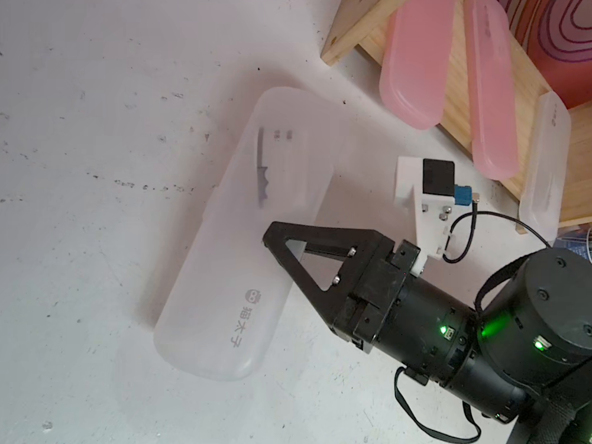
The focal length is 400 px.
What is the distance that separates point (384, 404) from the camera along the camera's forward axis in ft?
1.311

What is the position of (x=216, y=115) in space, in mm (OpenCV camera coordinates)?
(-62, -83, 372)

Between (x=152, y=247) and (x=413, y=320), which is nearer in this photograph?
(x=413, y=320)

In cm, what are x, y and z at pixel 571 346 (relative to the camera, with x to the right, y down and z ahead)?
(13.6, 5.7, 16.8)

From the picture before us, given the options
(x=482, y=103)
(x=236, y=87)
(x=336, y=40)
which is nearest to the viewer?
(x=236, y=87)

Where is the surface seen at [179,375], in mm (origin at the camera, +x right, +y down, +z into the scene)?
(-84, 110, 320)

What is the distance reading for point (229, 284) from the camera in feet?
1.095

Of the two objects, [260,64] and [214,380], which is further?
[260,64]

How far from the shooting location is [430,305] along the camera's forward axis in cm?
23.8

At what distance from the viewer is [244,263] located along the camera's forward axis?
343mm

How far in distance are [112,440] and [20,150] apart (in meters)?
0.188

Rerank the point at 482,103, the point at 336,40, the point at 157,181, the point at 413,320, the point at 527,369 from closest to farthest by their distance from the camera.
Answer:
the point at 527,369
the point at 413,320
the point at 157,181
the point at 336,40
the point at 482,103

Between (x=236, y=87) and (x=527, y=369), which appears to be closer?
(x=527, y=369)

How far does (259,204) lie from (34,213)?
0.481 feet

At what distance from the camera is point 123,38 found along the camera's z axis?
351 mm

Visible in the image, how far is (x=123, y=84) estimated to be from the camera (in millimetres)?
344

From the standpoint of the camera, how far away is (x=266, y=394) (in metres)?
0.347

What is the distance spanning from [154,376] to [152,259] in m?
0.080

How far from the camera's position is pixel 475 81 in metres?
0.449

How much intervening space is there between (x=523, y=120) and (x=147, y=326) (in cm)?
50.4

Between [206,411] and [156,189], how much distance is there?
0.541 ft

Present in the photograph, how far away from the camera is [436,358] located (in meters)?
0.233

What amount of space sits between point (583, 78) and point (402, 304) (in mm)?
680
